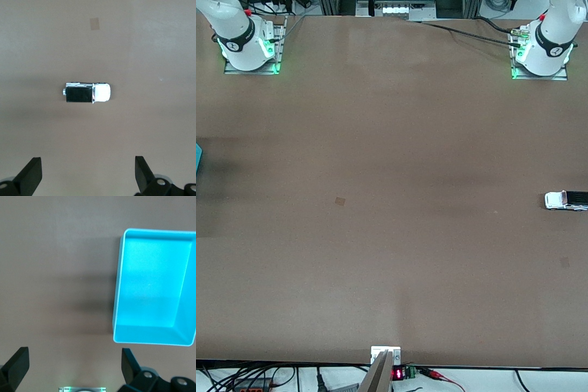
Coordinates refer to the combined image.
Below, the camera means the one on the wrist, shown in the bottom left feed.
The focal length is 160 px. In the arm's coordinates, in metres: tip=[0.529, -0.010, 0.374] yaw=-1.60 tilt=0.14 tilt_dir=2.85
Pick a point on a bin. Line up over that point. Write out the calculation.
Bin: pixel (118, 277)
Where the gripper would land: (86, 284)
Offset right in the image ≈ 0.091 m
Offset up in the image ≈ 0.034 m
Image right, in the arm's axes = (cos(yaw), sin(yaw)) = (cos(-1.60), sin(-1.60)) = (-0.029, -1.000)
Image up, in the arm's axes = (-sin(yaw), cos(yaw)) = (1.000, -0.029)
Move = offset right × image right + offset up × image up = 0.091 × (-0.029, -1.000) + 0.034 × (1.000, -0.029) = (0.031, -0.092) m
New position = tip + move = (0.529, -0.010) + (0.031, -0.092) = (0.560, -0.102) m
Distance to move = √(0.031² + (-0.092)²) = 0.097 m
Lined up before moving (within 0.02 m)? 0.097 ≥ 0.02, so no
